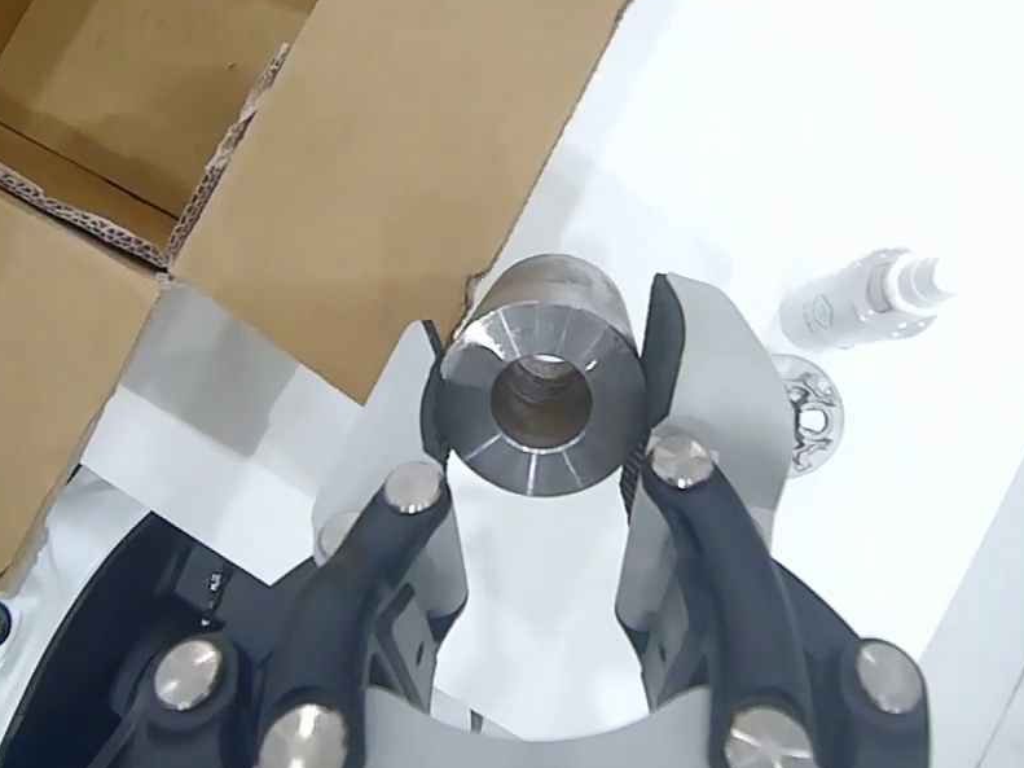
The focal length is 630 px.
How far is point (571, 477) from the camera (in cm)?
11.7
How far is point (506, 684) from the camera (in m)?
0.34
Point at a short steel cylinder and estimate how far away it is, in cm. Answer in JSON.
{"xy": [543, 395], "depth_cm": 12.0}
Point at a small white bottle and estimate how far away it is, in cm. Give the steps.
Position in the image: (856, 295)
Endpoints: (848, 265), (878, 342)
Apparent span = sqrt((878 - 848)**2 + (342 - 265)**2) = 83 px
Physical span ~ 3.6 cm
Distance from the camera = focal length * physical span / apparent span = 630 * 3.6 / 83 = 27.3 cm
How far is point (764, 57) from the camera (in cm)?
36.4
